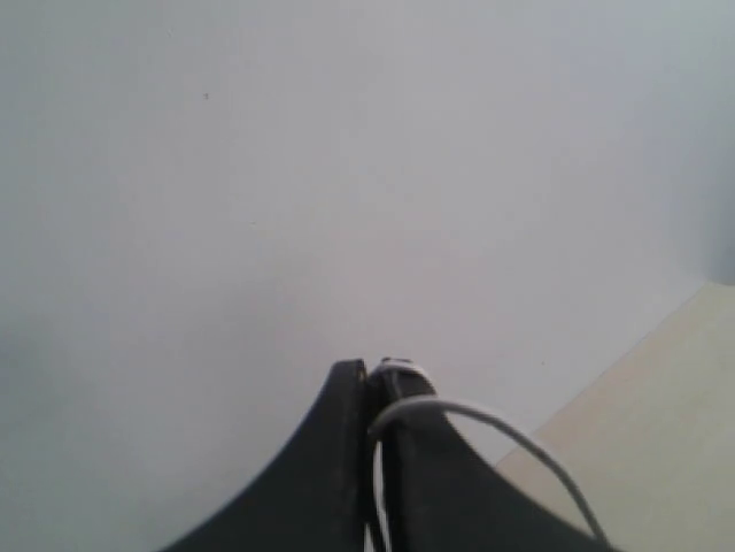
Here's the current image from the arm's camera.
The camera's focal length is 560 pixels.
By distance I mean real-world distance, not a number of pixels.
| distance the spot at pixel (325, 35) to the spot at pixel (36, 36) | 21.0 cm. |
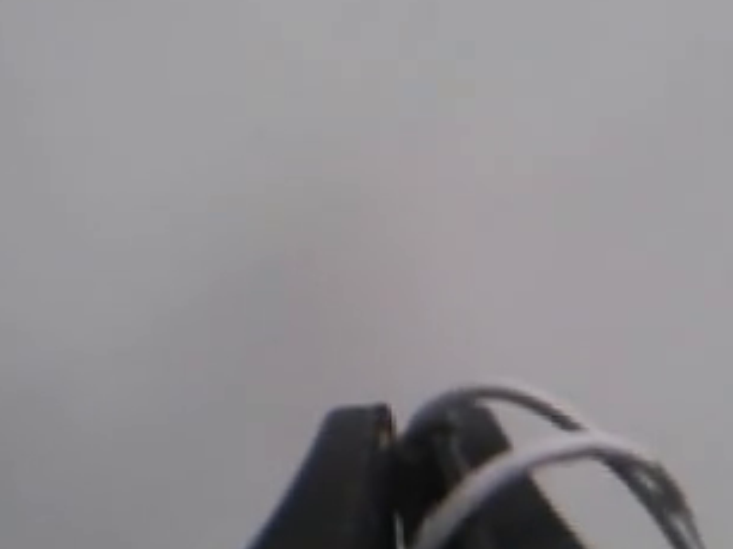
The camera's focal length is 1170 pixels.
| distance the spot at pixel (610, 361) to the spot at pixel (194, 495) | 22.7 cm. |
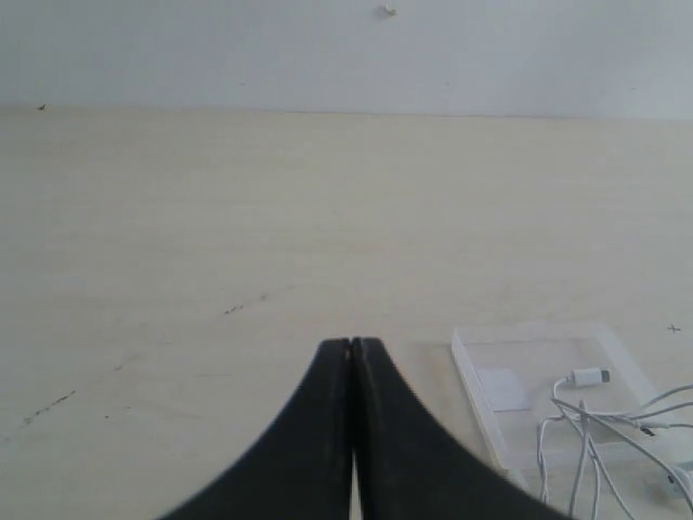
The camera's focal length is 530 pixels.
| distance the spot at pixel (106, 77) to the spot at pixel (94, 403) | 44.5 cm. |
